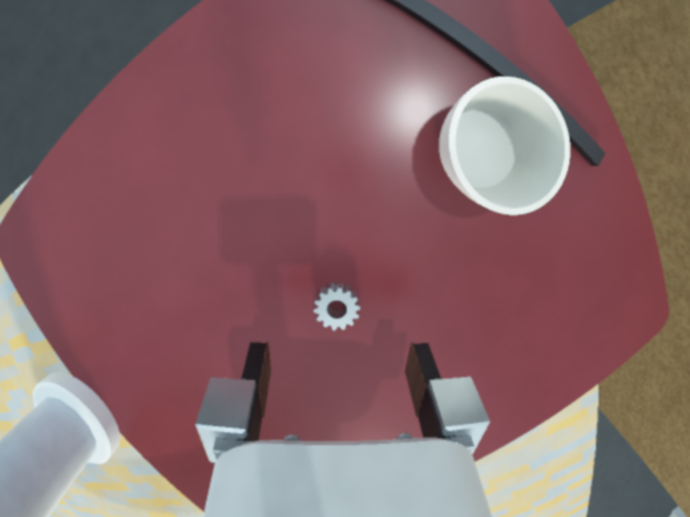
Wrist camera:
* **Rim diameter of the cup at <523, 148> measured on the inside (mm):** 55
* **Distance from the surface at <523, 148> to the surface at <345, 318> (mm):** 134
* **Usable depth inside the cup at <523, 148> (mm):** 42
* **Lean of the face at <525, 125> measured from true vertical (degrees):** 11
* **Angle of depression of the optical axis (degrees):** 75
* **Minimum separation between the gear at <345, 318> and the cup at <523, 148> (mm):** 77
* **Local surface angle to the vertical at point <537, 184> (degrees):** 6
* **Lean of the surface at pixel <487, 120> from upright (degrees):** 89
